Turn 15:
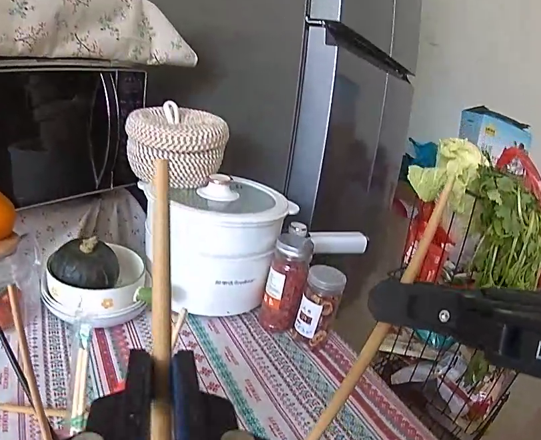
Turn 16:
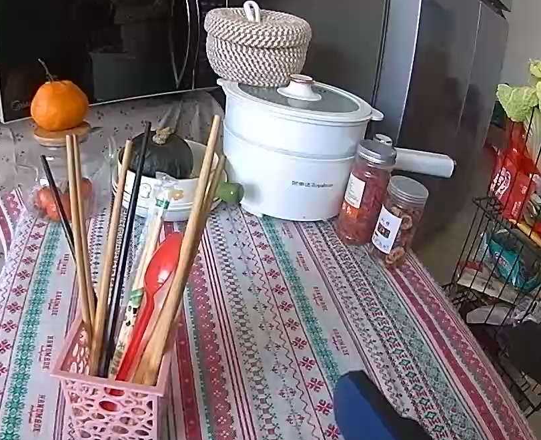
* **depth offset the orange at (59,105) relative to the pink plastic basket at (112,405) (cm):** 22.9
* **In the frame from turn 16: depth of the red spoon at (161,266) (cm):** 25.0
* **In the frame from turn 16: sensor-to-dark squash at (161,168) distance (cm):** 54.2
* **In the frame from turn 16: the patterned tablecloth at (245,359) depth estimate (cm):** 39.4
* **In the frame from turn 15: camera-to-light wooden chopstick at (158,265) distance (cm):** 14.0
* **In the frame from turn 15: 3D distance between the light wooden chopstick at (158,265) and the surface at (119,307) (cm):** 44.2
